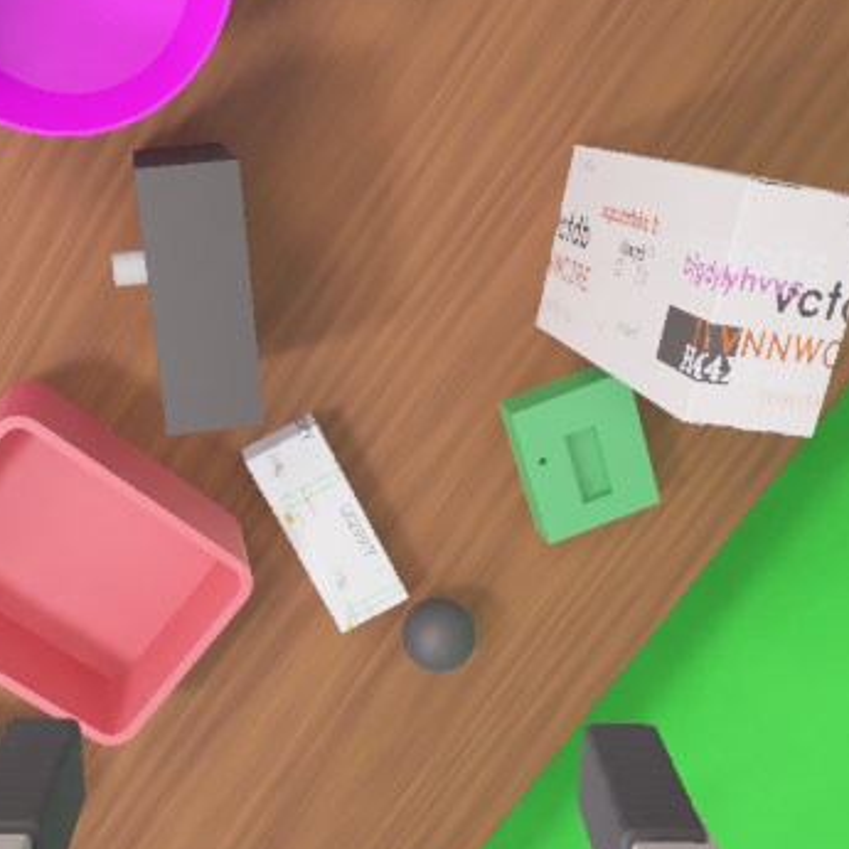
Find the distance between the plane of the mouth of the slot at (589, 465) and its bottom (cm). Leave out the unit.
0.7
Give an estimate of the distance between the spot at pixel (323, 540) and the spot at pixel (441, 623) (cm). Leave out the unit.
7.5
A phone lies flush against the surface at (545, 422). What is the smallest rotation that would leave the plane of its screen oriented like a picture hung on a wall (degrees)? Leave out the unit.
90
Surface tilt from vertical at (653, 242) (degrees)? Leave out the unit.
0
